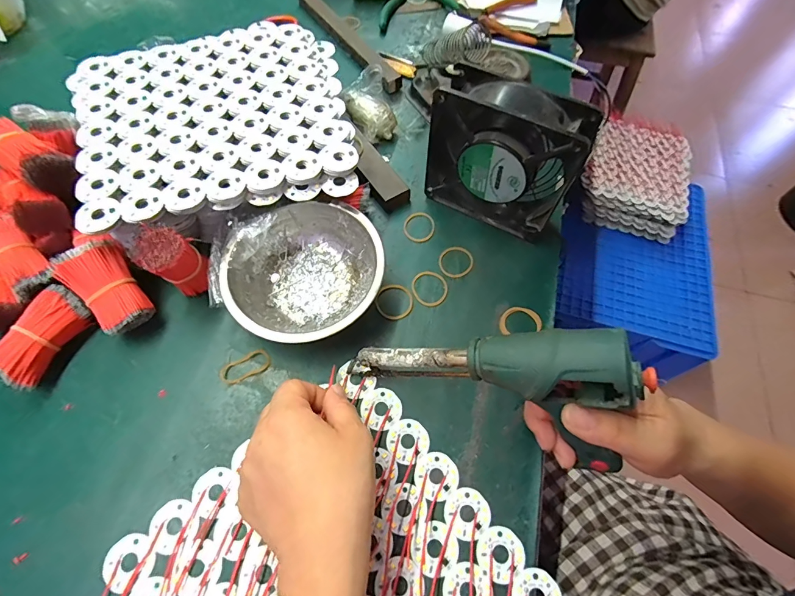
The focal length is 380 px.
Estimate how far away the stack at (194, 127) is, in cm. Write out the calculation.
Opposite edges: (75, 168), (353, 125)
True size ≈ 25.4 cm
Apparent size = sqrt((353 - 75)^2 + (168 - 125)^2) = 281 px
Distance = focal length * true size / apparent size = 380 * 25.4 / 281 = 34.3 cm
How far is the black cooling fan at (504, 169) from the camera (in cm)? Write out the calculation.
Opposite edges: (430, 105), (584, 165)
True size ≈ 14.3 cm
Apparent size = sqrt((584 - 430)^2 + (165 - 105)^2) = 165 px
Distance = focal length * true size / apparent size = 380 * 14.3 / 165 = 32.9 cm
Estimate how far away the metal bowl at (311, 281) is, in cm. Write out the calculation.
Opposite edges: (217, 275), (383, 274)
True size ≈ 14.0 cm
Apparent size = sqrt((383 - 217)^2 + (275 - 274)^2) = 166 px
Distance = focal length * true size / apparent size = 380 * 14.0 / 166 = 32.0 cm
